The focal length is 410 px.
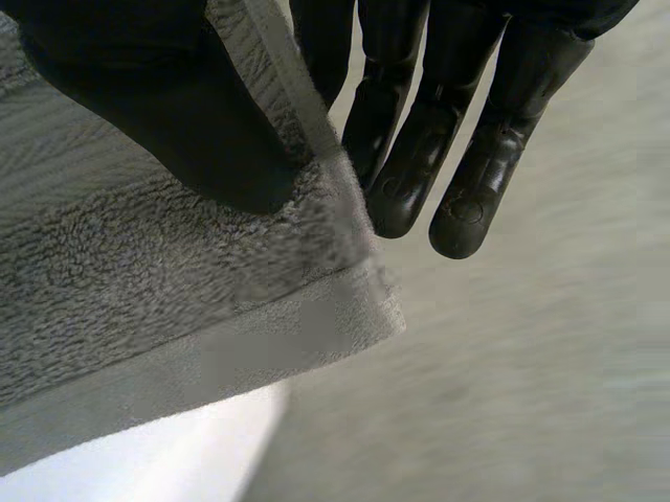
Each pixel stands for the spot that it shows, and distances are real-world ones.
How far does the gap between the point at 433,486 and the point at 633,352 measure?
31.5 cm

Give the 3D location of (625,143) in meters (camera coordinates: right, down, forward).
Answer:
(0.362, -0.128, 0.503)

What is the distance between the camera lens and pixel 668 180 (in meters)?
0.502

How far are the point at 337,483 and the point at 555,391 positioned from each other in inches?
12.98

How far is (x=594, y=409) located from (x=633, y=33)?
458 millimetres

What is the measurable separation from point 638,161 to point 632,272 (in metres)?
0.138

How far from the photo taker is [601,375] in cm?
51.9

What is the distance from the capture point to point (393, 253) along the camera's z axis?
562 mm

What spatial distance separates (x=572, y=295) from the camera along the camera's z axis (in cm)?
53.0

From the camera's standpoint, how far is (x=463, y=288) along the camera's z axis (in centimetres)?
54.9

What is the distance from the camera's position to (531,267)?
541 mm

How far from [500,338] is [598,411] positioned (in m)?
0.147

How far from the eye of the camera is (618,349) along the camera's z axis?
515 millimetres

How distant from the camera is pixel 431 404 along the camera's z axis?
0.560 meters

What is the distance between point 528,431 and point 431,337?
174 millimetres

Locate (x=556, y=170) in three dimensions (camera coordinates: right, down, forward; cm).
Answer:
(28.9, -9.9, 52.7)

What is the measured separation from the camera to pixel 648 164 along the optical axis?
19.72 inches

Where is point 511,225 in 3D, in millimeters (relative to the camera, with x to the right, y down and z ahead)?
(238, -29, 543)
